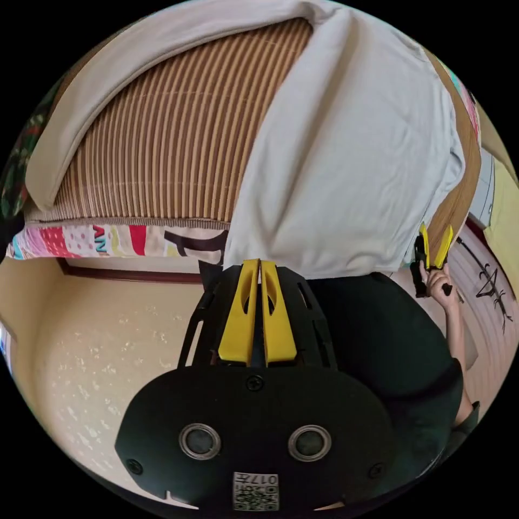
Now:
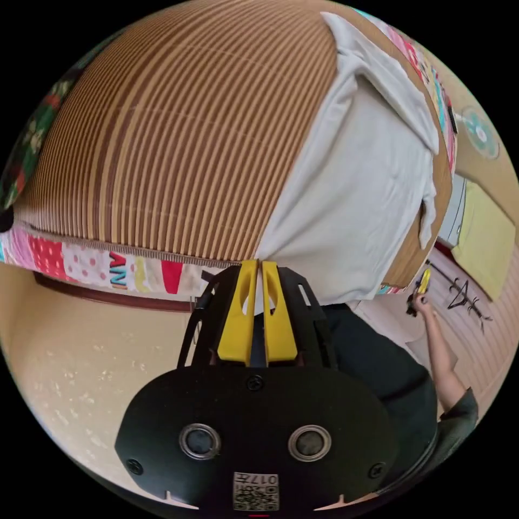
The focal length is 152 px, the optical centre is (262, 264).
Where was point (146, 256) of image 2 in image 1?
[117, 223]
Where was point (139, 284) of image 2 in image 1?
[115, 249]
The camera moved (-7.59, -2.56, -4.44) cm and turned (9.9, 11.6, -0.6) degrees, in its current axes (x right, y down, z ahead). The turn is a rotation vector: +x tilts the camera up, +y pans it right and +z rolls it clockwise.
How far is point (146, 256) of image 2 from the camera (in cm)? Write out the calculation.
Same point in image 1: (117, 223)
Lens distortion: too large to triangulate
Depth by eye ~ 14.7 cm
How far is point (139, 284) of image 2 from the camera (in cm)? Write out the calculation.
Same point in image 1: (115, 249)
Lens distortion: too large to triangulate
Depth by eye ~ 15.2 cm
